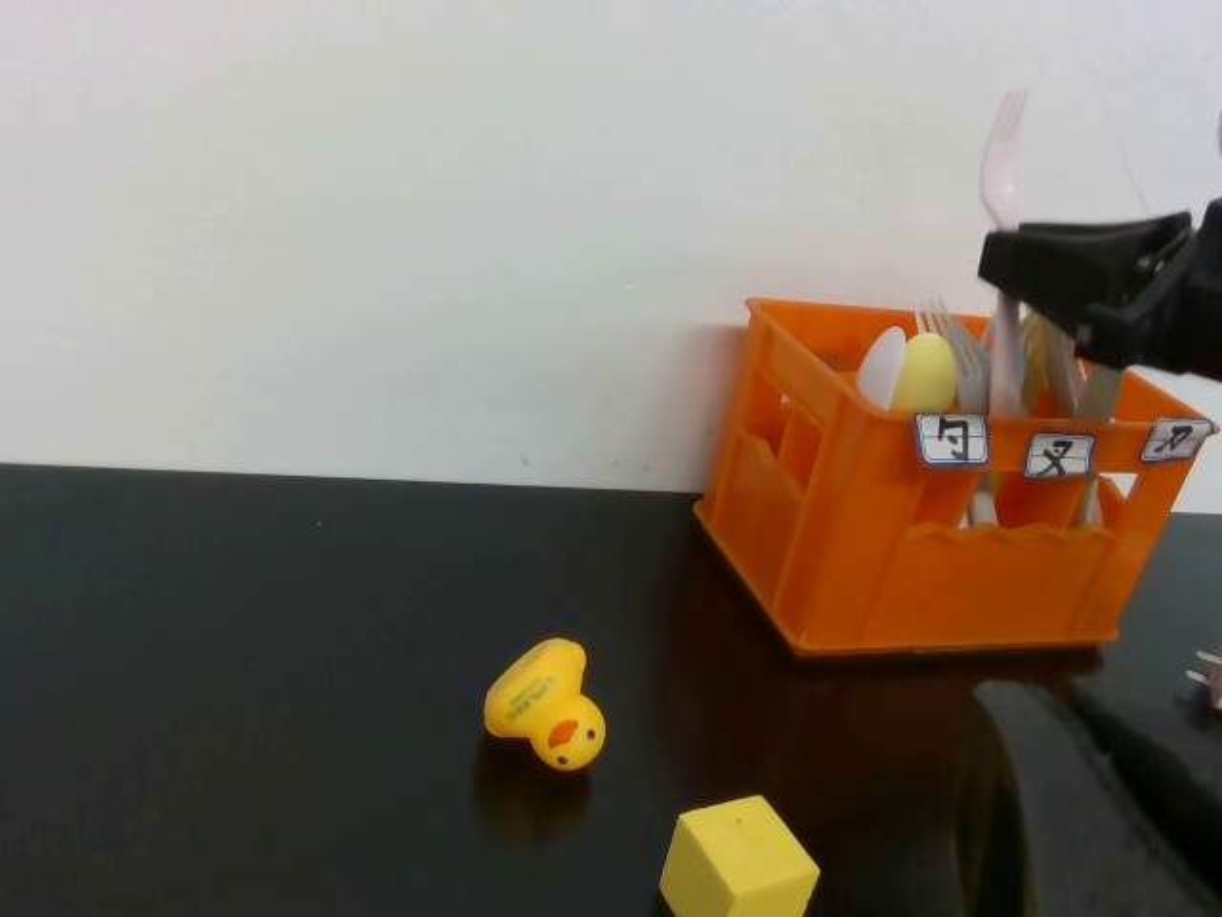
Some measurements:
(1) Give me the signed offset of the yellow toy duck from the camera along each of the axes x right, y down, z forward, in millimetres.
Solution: (-26, 89, 450)
